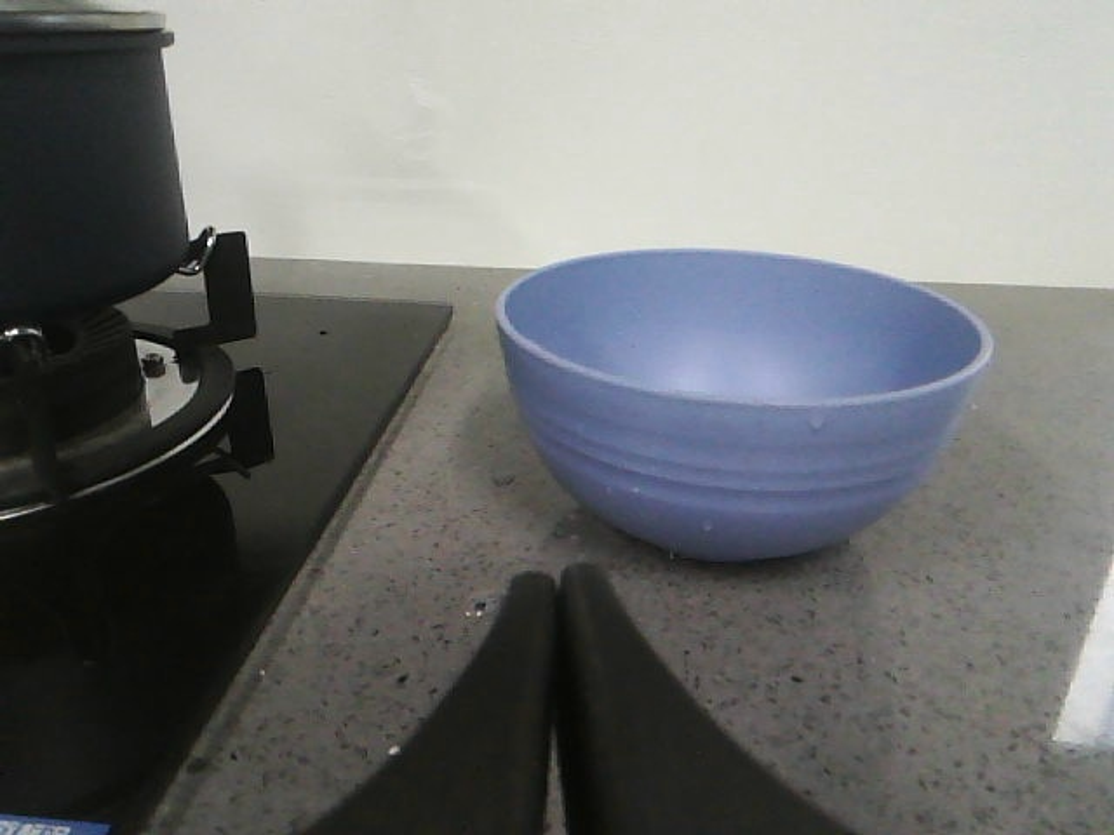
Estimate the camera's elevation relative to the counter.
roughly 6 in

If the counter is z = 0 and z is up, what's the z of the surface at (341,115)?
roughly 4 in

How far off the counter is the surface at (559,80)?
roughly 5 in

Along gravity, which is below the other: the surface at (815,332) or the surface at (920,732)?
the surface at (920,732)

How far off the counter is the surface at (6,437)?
roughly 1 in

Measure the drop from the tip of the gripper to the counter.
roughly 3 in

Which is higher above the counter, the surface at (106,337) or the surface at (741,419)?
the surface at (741,419)

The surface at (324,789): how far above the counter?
roughly 0 in

